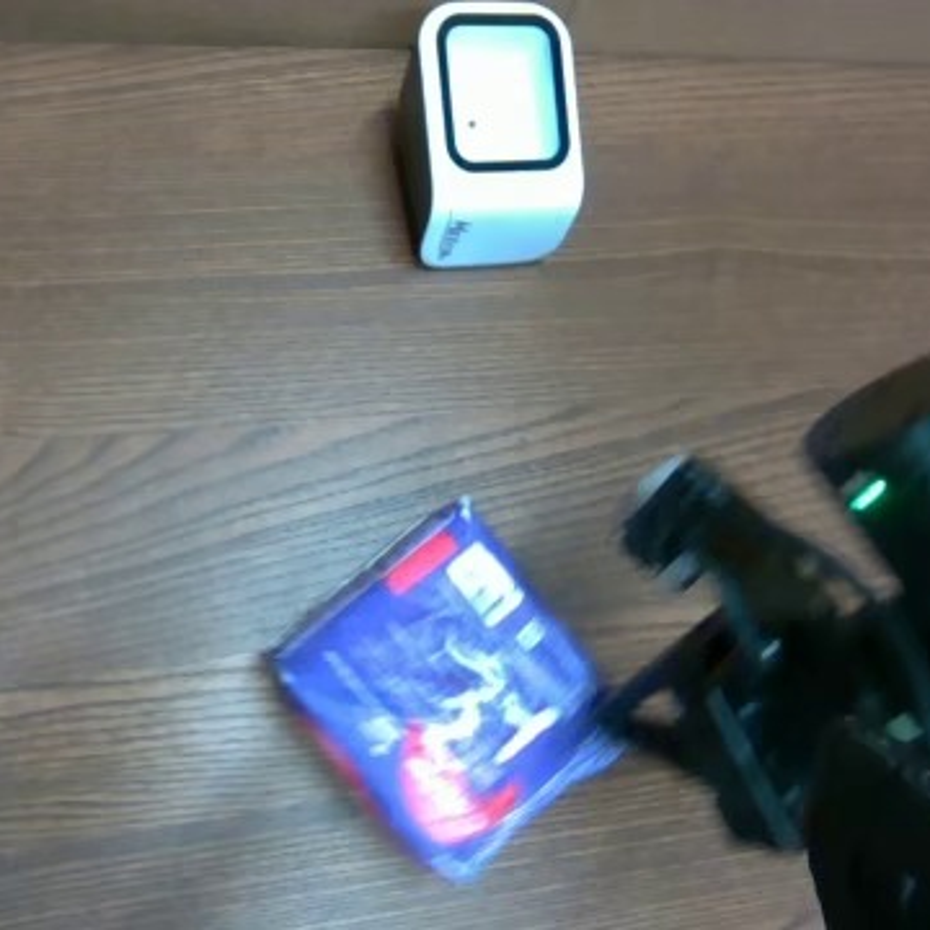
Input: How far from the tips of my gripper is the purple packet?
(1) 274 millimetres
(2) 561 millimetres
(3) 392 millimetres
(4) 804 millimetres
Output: (1) 274 millimetres
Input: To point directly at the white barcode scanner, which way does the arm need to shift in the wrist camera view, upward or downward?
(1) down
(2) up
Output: (2) up
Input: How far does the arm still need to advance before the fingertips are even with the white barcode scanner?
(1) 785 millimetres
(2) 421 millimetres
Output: (2) 421 millimetres
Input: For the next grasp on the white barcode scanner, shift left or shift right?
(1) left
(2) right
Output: (2) right
